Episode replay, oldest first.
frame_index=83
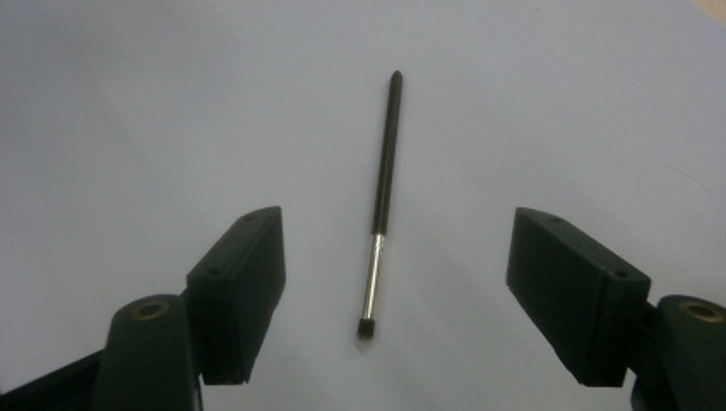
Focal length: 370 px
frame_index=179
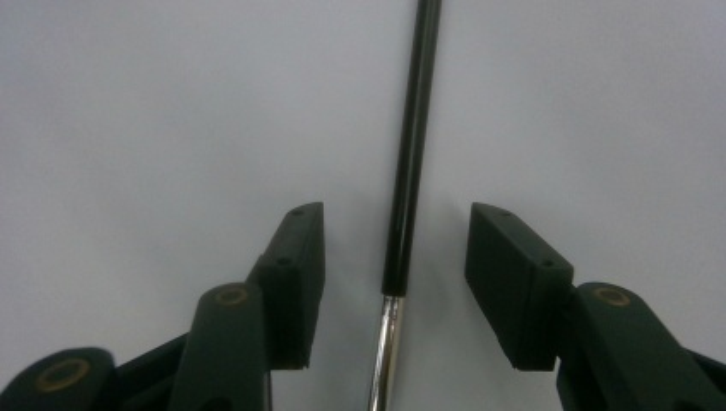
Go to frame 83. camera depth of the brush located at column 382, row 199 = 19.6 cm
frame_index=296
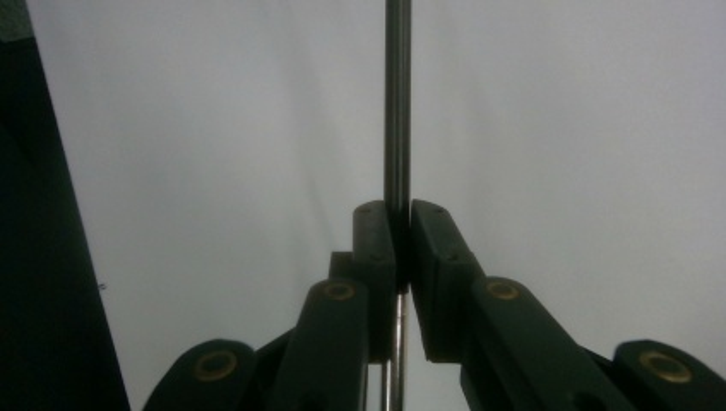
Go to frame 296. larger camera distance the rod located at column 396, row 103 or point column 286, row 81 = point column 286, row 81
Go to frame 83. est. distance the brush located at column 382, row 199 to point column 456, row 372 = 9.0 cm
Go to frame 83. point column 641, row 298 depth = 6.7 cm
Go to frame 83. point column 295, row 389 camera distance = 16.7 cm
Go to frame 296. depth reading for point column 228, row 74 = 19.3 cm
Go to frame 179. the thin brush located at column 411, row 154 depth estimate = 11.9 cm
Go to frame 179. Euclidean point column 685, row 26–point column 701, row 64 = 1.3 cm
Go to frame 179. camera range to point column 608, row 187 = 11.9 cm
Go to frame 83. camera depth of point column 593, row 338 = 7.0 cm
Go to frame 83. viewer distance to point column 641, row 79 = 23.1 cm
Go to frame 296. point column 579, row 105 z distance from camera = 20.4 cm
